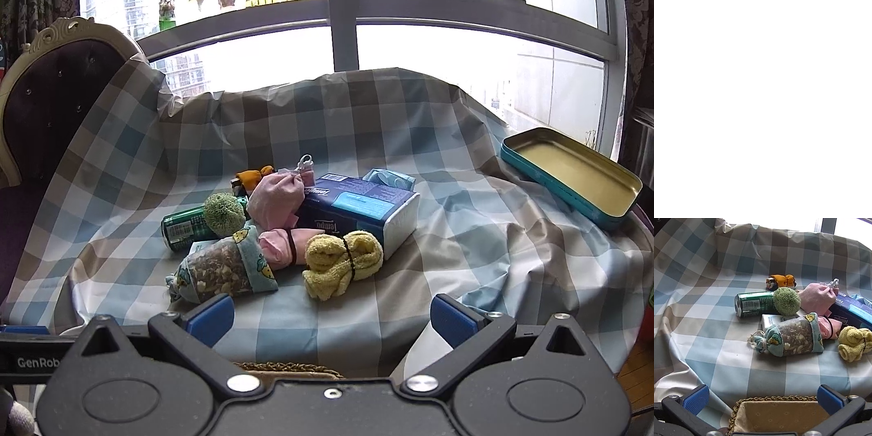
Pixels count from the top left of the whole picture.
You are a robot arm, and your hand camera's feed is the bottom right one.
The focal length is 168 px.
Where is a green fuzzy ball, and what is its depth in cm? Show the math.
Position in the image: (786, 300)
Endpoints: (787, 287), (787, 316)
Apparent size = 316 − 287 = 29 px
Actual size ≈ 6.1 cm
Distance from the camera = focal length × actual size ÷ apparent size = 168 × 6.1 ÷ 29 = 35.3 cm
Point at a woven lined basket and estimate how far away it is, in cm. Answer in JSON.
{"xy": [781, 416], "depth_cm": 25.9}
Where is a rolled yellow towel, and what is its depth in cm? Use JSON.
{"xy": [856, 340], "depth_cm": 30.0}
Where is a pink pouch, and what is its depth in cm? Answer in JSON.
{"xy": [818, 296], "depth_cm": 33.7}
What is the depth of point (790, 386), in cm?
27.4
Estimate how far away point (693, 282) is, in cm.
52.5
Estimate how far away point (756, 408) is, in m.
0.242
